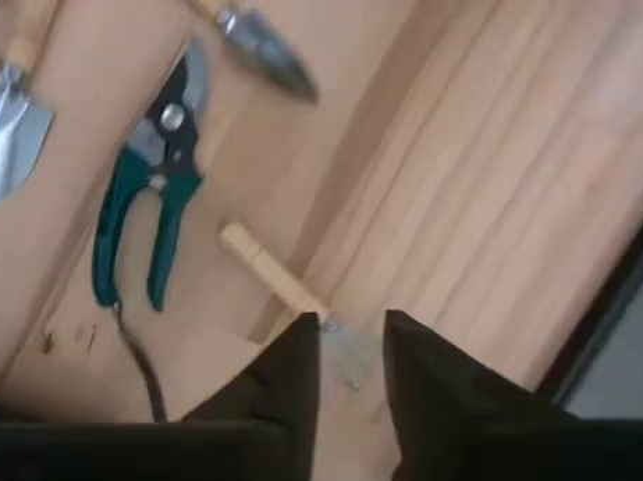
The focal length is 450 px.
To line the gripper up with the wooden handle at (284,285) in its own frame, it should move 2.9 centimeters left and 7.3 centimeters down.
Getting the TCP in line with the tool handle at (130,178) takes 11.6 centimeters left and 0.4 centimeters up.
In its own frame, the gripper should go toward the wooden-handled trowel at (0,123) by 18.2 centimeters left and 3.6 centimeters up.
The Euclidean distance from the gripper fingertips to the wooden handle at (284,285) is 19.9 centimeters.
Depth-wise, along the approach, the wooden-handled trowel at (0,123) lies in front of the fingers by 15.9 centimeters.
